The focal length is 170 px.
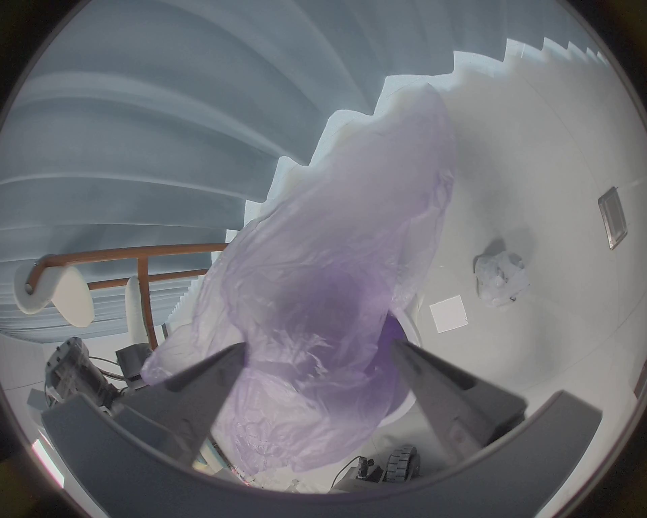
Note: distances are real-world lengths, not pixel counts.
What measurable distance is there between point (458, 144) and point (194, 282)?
1.438 m

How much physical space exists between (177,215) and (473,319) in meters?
0.758

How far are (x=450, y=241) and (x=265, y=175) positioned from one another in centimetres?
49.9

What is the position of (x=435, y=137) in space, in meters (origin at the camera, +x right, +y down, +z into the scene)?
(0.219, -0.238, 0.261)

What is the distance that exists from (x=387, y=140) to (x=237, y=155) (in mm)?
357

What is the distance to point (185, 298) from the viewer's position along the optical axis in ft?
3.868

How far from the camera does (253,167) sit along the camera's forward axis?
43.0 cm

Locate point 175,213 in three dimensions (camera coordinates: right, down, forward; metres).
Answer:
(-0.424, -0.135, 0.399)

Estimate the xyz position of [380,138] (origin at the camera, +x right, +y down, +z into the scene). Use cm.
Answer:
(12.4, -26.1, 32.0)

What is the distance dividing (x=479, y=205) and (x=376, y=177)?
208 millimetres

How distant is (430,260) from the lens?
30.3 centimetres

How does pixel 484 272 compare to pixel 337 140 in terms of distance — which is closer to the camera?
pixel 484 272

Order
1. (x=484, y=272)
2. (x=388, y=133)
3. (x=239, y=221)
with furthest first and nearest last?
(x=239, y=221) > (x=388, y=133) > (x=484, y=272)

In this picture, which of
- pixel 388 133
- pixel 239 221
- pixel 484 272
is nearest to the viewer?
pixel 484 272

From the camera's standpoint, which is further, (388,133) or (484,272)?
(388,133)

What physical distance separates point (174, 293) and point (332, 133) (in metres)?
1.523

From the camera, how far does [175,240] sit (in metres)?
0.523

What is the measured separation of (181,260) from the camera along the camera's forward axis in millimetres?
638

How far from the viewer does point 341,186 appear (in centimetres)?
38.3

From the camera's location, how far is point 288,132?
0.323 meters

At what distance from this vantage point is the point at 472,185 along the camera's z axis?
0.237m

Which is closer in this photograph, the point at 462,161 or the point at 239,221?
the point at 462,161

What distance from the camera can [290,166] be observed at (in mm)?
462
